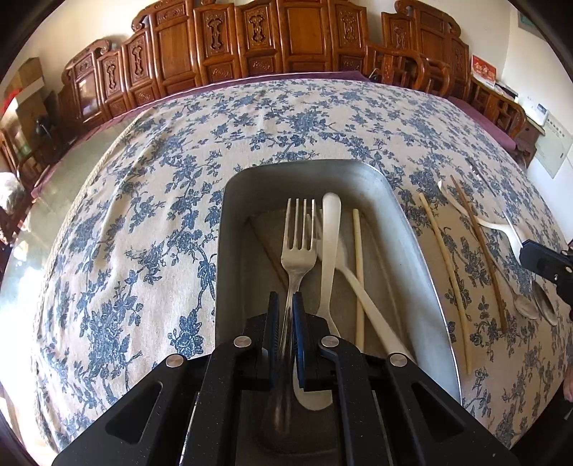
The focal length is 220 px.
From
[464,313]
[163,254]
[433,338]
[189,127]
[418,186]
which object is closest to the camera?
[433,338]

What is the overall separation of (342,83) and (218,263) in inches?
22.72

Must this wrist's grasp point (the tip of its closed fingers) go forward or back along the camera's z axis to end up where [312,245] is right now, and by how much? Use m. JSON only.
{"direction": "forward", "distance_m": 0.033}

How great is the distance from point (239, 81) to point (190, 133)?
80.8 cm

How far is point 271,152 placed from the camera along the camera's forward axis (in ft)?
0.871

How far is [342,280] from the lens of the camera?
6.51 inches

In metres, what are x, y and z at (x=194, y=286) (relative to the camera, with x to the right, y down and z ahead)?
(-0.076, 0.035, 0.169)

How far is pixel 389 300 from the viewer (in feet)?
0.504

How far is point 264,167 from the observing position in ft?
0.541

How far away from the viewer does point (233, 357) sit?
0.230ft

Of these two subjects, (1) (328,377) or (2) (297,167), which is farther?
(2) (297,167)

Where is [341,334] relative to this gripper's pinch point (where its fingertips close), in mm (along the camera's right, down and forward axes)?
(40, 30, 14)

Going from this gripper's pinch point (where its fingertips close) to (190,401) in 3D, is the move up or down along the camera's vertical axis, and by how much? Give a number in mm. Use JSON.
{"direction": "down", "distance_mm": 22}

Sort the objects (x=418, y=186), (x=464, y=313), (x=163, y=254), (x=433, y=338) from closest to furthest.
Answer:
(x=433, y=338) → (x=464, y=313) → (x=163, y=254) → (x=418, y=186)

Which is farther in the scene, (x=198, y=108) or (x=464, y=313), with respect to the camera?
(x=198, y=108)

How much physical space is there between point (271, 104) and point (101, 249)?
37.8 centimetres

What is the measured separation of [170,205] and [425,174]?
1.045 feet

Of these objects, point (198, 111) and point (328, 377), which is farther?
point (198, 111)

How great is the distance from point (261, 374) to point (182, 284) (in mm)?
130

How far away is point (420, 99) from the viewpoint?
42.8 cm

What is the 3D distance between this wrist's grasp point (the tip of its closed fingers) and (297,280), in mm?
32

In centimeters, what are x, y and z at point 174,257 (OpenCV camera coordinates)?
(-10.3, 1.3, 18.6)

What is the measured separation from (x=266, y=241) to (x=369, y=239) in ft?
0.292

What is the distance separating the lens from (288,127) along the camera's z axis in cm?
30.6

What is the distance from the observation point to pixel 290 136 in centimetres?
28.1

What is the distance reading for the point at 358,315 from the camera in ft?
0.490

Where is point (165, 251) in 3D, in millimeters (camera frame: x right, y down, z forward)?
(-116, 8, 189)
